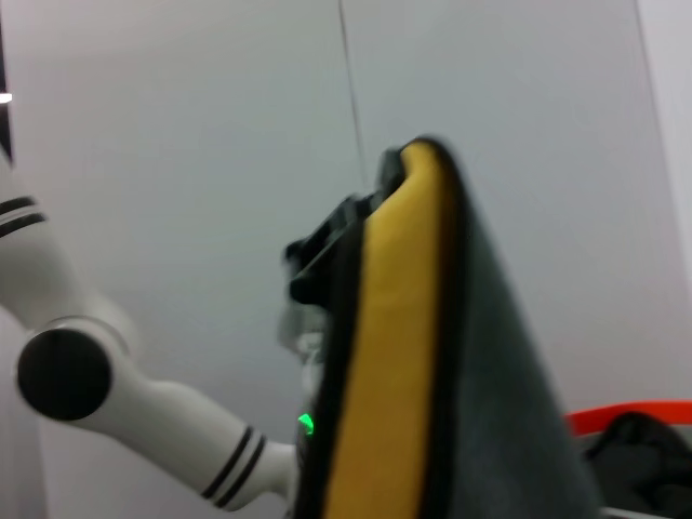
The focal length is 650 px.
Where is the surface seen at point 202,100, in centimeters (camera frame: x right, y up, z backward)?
(-16.6, 17.8, -72.7)

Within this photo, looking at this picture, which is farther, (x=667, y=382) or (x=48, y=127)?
(x=667, y=382)

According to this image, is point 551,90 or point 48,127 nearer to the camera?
point 48,127

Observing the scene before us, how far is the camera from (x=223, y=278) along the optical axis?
725 millimetres

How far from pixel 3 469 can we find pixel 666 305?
770mm

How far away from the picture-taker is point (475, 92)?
794 millimetres

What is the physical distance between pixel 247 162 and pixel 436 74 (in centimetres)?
25.1

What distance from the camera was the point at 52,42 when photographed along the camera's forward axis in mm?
697

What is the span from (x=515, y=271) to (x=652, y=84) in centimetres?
30.6

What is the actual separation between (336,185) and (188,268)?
19.2 centimetres

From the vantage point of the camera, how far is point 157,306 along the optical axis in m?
0.71

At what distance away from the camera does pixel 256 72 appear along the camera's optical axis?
74.1 cm

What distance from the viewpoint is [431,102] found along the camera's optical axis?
2.571ft

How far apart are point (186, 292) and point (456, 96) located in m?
0.39

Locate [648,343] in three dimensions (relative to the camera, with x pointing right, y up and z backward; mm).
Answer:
(361, -101, -809)

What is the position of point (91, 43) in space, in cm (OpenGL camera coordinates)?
(-27.9, 23.2, -70.4)

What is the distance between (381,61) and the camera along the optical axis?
2.535 ft

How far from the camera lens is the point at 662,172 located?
83.2cm

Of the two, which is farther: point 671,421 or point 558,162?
point 558,162

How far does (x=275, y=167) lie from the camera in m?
0.74

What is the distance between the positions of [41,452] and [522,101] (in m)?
0.67
